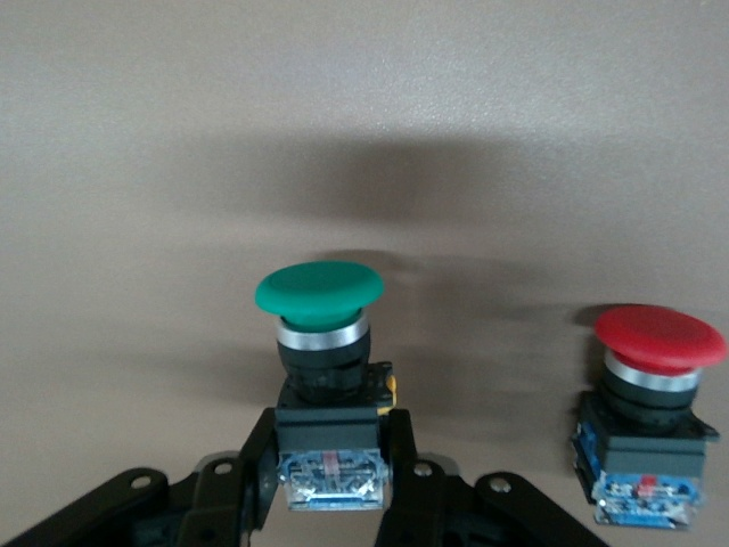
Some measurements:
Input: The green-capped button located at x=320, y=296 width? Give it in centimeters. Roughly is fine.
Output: approximately 4 cm
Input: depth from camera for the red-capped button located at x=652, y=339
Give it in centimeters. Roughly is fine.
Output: approximately 15 cm
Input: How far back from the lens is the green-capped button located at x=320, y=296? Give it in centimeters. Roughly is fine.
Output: approximately 13 cm
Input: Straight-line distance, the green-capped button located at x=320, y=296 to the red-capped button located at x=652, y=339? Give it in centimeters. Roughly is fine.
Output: approximately 11 cm
